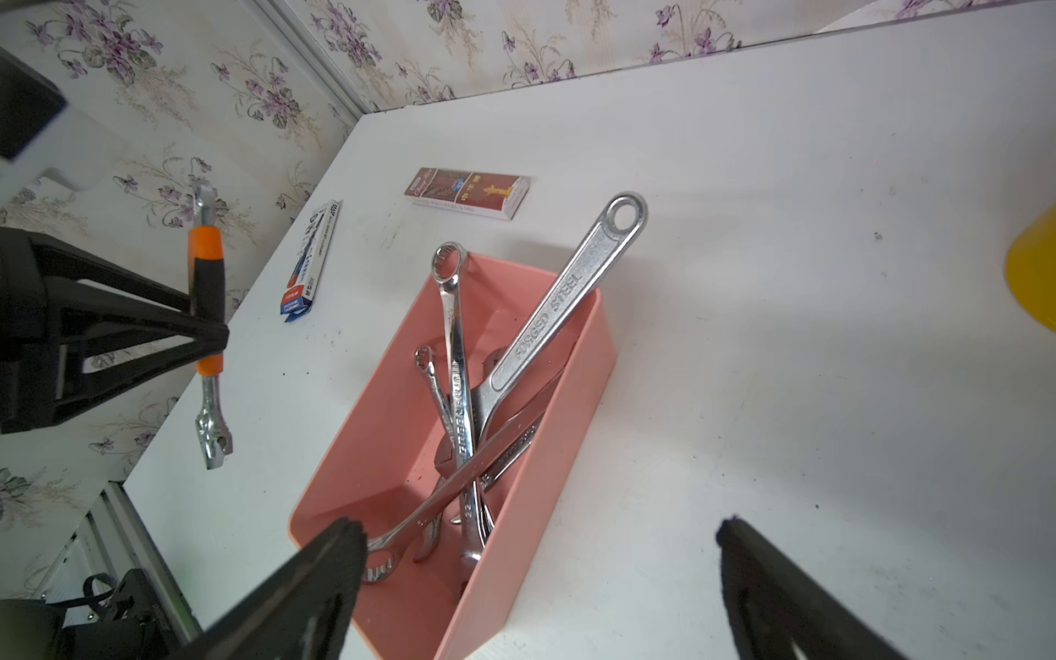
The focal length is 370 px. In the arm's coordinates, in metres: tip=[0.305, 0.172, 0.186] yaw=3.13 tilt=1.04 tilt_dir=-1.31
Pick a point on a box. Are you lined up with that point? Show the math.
Box: at (482, 193)
Going straight down, the gripper lands at: (646, 549)
Gap right in the image ≈ -0.141 m
Gap up in the image ≈ 0.350 m
Image right, in the arm's axes = (cos(yaw), sin(yaw)) = (cos(3.13), sin(3.13)) = (-1.000, 0.012)
Image up, in the arm's axes = (-sin(yaw), cos(yaw)) = (-0.012, -1.000)
Move = gap right * image right + gap up * image up = -0.141 * (-1.000, 0.012) + 0.350 * (-0.012, -1.000) = (0.137, -0.352) m
Goal = tip + move = (0.305, 0.172) + (0.137, -0.352) = (0.442, -0.180) m
Distance to move = sqrt(0.137^2 + (-0.352)^2) = 0.378 m
Lined up (within 0.02 m)? 0.378 >= 0.02, so no
